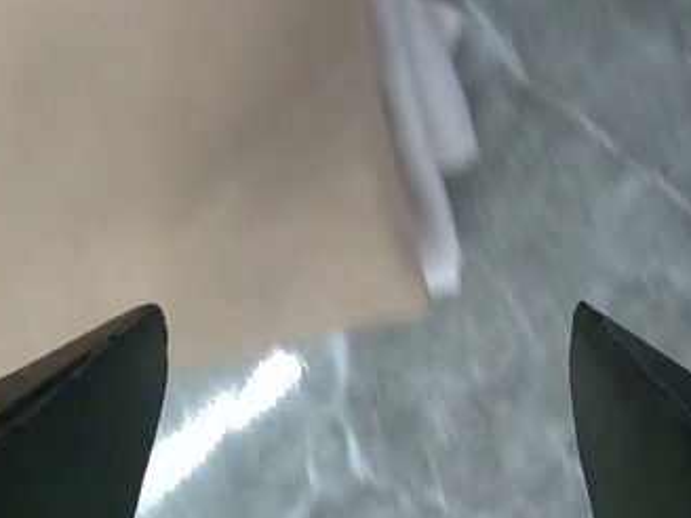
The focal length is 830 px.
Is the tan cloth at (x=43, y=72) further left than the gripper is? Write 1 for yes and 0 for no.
1

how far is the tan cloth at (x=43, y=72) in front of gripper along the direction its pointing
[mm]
64 mm

